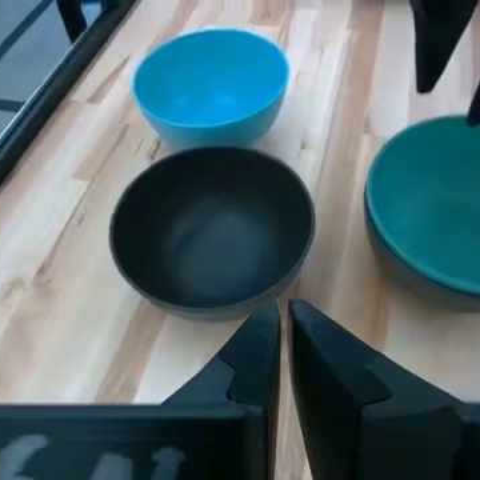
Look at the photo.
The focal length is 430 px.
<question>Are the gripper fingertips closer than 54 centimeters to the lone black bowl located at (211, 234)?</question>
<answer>yes</answer>
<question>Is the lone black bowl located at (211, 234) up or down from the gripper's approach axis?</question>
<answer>down</answer>
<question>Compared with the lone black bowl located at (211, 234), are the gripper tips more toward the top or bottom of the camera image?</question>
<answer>bottom</answer>
